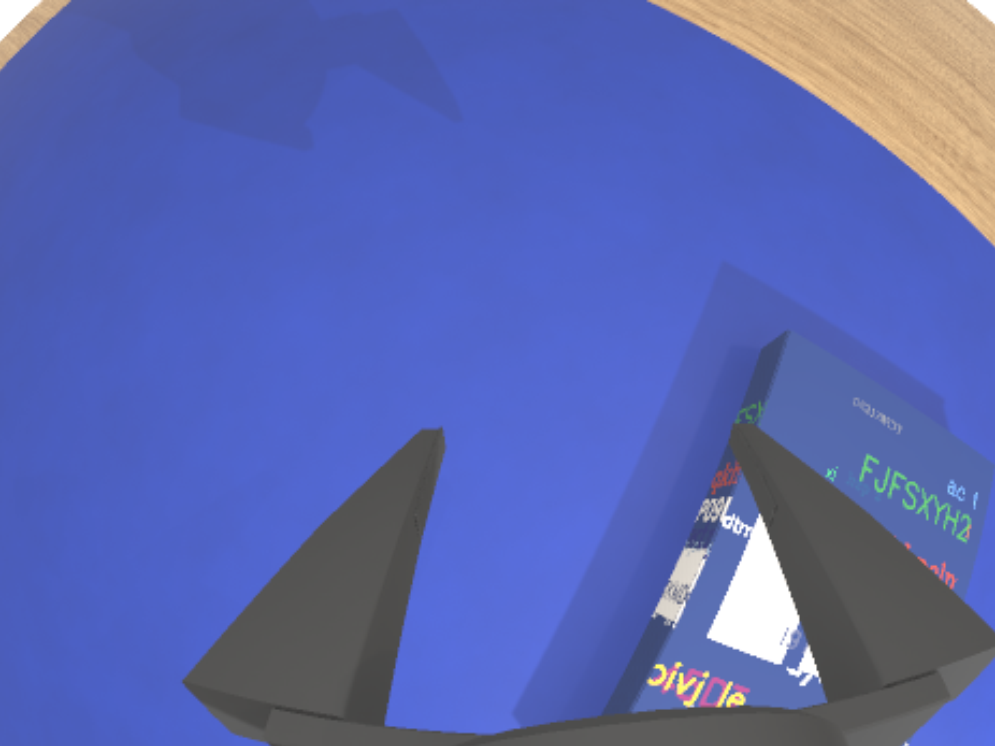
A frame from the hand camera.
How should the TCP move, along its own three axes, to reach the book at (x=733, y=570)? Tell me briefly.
Should be 6.9 cm right, 9.3 cm down and 2.9 cm forward.
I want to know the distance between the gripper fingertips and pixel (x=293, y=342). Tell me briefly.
The fingertips are 18.6 cm from pixel (x=293, y=342).
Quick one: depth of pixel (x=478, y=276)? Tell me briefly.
Close to 26.6 cm.
